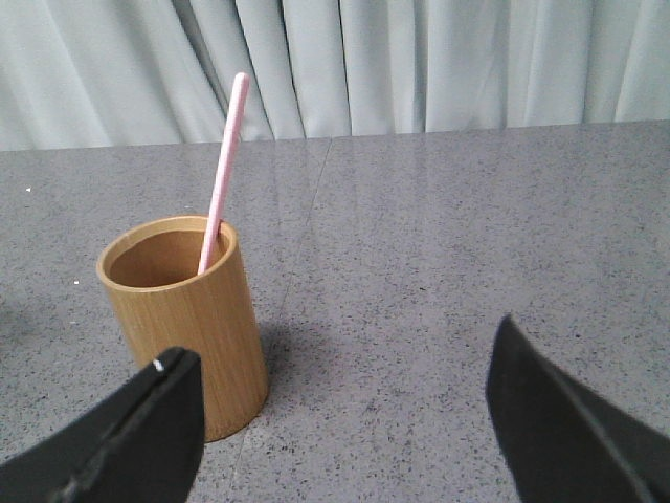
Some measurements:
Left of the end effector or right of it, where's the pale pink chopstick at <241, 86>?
left
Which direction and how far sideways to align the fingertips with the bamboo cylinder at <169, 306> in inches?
4 to the left
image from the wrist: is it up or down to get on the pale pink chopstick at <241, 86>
up
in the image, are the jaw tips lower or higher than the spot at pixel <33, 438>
higher
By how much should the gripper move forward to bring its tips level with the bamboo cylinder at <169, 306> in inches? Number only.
6
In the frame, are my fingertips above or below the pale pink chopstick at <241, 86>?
below
